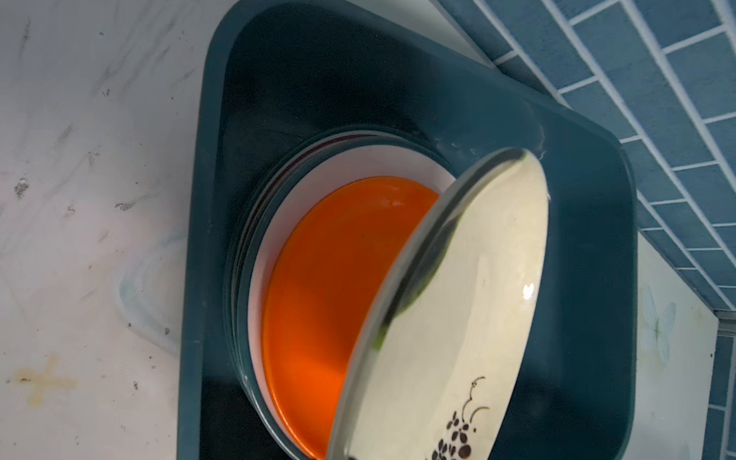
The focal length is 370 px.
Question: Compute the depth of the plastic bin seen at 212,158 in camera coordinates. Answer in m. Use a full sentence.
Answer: In camera coordinates, the plastic bin seen at 212,158 has a depth of 0.138 m.

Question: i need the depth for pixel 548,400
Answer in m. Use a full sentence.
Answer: The depth at pixel 548,400 is 0.350 m.

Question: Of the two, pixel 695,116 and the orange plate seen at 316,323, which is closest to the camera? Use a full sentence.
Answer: Of the orange plate seen at 316,323 and pixel 695,116, the one nearer the lens is the orange plate seen at 316,323.

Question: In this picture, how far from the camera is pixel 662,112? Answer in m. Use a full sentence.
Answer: The z-distance from the camera to pixel 662,112 is 0.387 m.

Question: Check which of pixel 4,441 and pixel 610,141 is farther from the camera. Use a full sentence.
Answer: Of pixel 4,441 and pixel 610,141, the camera is farther from pixel 610,141.

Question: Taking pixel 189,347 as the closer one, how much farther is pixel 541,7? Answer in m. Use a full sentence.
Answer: Depth-wise, pixel 541,7 exceeds pixel 189,347 by 0.207 m.

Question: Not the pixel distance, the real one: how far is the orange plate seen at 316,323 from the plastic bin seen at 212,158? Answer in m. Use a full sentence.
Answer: The plastic bin seen at 212,158 lies at a distance from the orange plate seen at 316,323 of about 0.084 m.

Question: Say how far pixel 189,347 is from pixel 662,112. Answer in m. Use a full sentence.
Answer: As the crow flies, pixel 189,347 to pixel 662,112 is 0.448 m.

